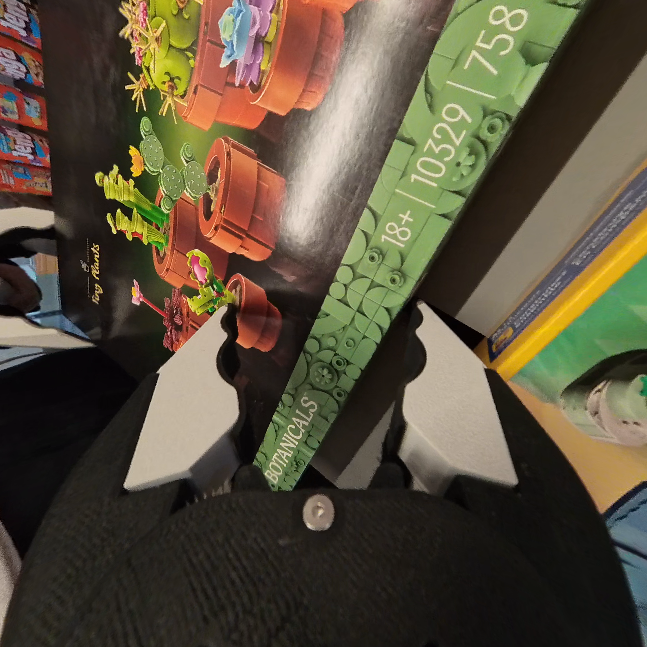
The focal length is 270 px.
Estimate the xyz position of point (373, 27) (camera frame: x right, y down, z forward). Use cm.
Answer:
(1.7, -10.2, 9.3)

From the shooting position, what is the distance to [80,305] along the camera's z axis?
0.227 m

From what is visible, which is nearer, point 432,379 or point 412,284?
point 432,379

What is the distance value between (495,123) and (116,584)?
0.145 metres

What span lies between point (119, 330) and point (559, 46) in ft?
0.900

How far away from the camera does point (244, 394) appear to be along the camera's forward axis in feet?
0.544

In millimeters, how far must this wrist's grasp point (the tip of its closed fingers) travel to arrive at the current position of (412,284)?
57

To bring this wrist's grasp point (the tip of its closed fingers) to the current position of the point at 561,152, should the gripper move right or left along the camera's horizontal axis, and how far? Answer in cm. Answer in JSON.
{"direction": "right", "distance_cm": 10.6}

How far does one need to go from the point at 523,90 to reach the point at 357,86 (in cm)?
5.4

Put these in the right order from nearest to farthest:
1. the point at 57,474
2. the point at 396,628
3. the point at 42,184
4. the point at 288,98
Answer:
the point at 396,628 → the point at 288,98 → the point at 57,474 → the point at 42,184

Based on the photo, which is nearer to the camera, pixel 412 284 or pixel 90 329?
pixel 412 284

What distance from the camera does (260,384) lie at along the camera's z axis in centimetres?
15.7

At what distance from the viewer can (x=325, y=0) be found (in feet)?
0.320

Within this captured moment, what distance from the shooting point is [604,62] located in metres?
0.108

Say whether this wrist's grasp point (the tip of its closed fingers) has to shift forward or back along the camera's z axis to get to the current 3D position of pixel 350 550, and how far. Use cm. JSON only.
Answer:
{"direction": "back", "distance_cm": 10.8}

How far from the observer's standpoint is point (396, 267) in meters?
0.112

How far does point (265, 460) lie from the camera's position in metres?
0.175

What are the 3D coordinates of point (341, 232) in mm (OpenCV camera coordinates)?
(8, -39, 116)

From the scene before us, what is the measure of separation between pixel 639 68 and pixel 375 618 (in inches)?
7.55

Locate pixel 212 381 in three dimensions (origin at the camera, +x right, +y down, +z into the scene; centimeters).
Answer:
(-3.4, 1.8, 8.4)

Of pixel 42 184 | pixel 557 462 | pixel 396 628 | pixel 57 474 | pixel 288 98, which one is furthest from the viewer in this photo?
pixel 42 184

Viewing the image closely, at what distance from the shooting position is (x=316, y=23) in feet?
0.328

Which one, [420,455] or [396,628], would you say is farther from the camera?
[420,455]

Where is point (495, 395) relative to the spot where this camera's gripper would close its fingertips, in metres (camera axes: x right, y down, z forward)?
(0.052, 0.034, -0.074)

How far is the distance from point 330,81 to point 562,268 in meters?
0.119

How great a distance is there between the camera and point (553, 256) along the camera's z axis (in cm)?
13.0

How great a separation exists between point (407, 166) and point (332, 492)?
0.107 metres
